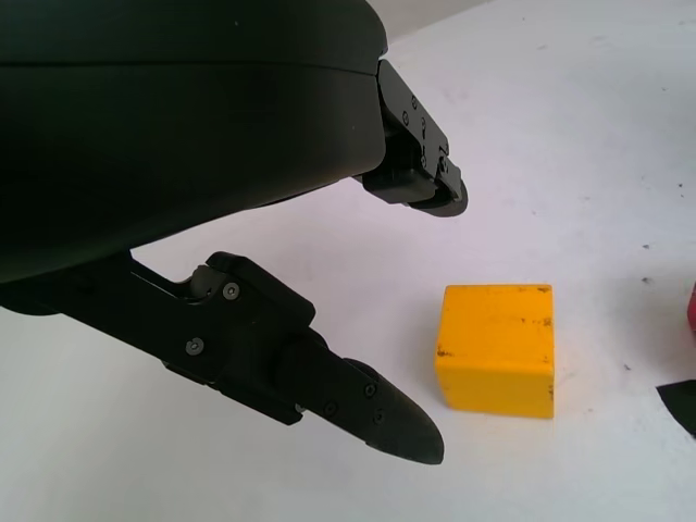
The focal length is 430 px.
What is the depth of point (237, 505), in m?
0.231
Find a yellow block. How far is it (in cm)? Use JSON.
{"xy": [497, 348], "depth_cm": 18.9}
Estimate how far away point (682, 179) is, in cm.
26.6
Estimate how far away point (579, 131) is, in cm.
32.7
